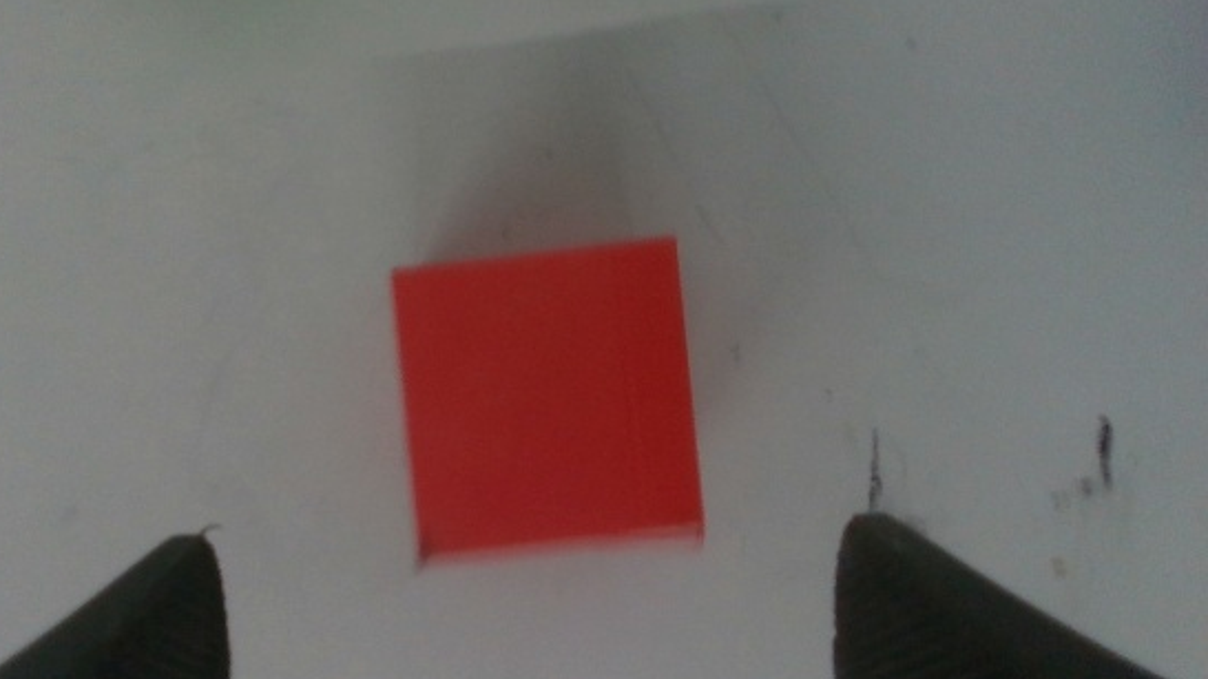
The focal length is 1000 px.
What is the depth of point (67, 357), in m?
0.223
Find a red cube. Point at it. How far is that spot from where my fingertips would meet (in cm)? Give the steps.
Where the fingertips would meet: pixel (542, 586), depth ~ 11.9 cm
Red cube: pixel (540, 337), depth ~ 17.8 cm
Ahead = object depth - fingertip depth = 17.8 - 11.9 = 5.9 cm
Right of the fingertips ~ 0.2 cm
Down from the fingertips ~ -3.0 cm
Straight-line distance = sqrt(ahead**2 + right**2 + down**2) = sqrt(5.9**2 + 0.2**2 + (-3.0)**2) = 6.6 cm
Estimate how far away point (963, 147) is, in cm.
21.7
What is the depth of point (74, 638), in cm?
9.1
